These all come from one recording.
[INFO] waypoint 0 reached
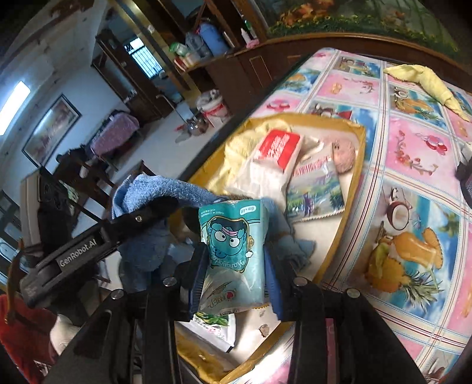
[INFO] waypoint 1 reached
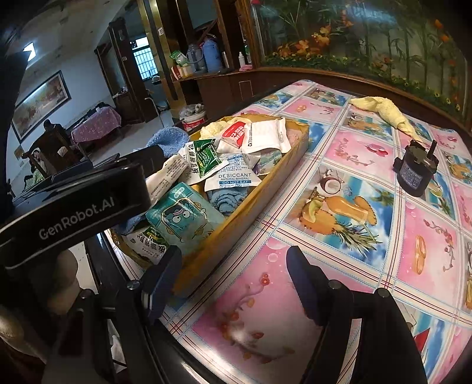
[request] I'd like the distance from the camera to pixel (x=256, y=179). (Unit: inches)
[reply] Roughly 8.2 inches from the viewpoint.
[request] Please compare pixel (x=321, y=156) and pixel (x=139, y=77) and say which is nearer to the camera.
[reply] Looks like pixel (x=321, y=156).
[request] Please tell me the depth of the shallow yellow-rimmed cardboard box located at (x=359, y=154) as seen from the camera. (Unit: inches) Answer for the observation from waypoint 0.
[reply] Maybe 5.9 inches.
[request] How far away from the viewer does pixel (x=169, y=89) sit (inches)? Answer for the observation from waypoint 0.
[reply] I'd estimate 128.8 inches.
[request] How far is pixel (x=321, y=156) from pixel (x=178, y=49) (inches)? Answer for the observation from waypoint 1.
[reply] Around 84.3 inches, point to point.
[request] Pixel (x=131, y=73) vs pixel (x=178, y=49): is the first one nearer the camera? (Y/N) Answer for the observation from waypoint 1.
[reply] N
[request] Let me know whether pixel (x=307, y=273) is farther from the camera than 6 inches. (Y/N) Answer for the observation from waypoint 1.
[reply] N
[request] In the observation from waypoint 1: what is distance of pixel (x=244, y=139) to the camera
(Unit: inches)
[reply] Around 10.1 inches.
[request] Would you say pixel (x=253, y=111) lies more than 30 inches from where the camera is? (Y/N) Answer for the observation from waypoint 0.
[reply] N
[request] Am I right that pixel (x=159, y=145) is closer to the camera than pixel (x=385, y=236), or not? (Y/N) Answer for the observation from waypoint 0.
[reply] N
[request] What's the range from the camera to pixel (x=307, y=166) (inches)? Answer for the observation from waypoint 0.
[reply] About 7.3 inches.
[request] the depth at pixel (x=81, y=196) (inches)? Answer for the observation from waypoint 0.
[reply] Looks like 123.0 inches.
